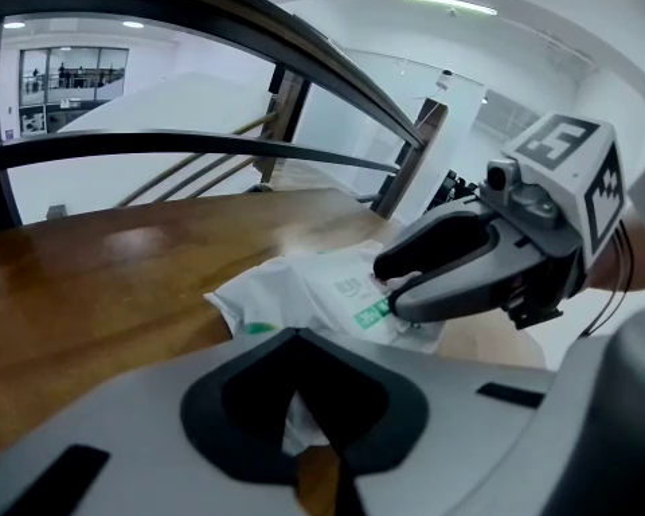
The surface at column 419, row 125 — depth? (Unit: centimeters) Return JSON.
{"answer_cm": 108.2}
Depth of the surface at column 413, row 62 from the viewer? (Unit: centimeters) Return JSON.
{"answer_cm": 218.6}
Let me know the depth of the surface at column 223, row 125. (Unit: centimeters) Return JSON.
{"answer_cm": 144.1}
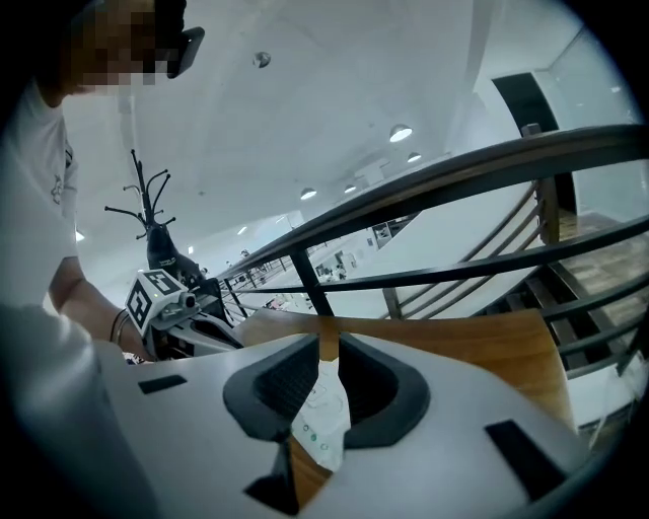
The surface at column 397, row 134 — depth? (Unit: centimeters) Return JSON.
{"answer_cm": 251.0}
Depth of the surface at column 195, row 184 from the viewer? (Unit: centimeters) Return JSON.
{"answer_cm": 289.2}
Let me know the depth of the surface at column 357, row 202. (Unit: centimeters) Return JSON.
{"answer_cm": 34.7}
